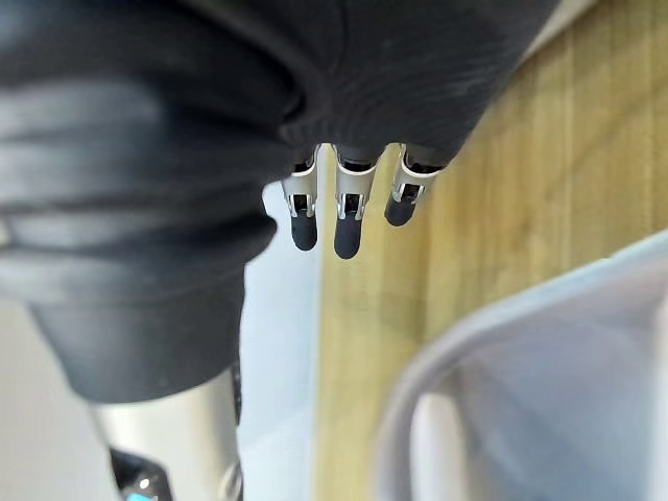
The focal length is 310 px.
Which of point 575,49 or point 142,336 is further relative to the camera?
point 575,49

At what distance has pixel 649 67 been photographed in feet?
0.316

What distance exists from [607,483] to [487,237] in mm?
113

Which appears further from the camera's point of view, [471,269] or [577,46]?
[471,269]

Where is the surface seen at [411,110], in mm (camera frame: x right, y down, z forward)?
(19, -34, 69)

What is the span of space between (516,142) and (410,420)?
0.138 meters

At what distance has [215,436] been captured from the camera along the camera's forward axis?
0.208 feet

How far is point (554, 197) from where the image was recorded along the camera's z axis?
132 mm

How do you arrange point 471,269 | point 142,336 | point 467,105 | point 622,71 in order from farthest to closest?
point 471,269 → point 622,71 → point 467,105 → point 142,336

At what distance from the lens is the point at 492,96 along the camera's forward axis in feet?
0.233

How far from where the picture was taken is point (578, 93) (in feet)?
0.392

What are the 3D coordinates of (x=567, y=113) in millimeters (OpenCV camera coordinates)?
(98, -62, 125)

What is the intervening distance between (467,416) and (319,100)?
0.130 metres

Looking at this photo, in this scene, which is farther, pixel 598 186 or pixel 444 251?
pixel 444 251

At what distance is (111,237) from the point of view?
0.139ft

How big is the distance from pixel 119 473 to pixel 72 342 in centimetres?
2.8

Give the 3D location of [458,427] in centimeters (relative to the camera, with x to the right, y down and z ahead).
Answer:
(5.5, 6.7, 13.0)

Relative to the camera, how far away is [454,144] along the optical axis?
0.087 metres

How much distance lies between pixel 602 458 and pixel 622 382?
0.108 ft

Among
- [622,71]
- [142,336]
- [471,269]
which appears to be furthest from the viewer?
[471,269]

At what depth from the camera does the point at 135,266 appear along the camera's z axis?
0.143 ft

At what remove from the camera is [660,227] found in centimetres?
9.9

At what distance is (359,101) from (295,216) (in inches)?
3.68
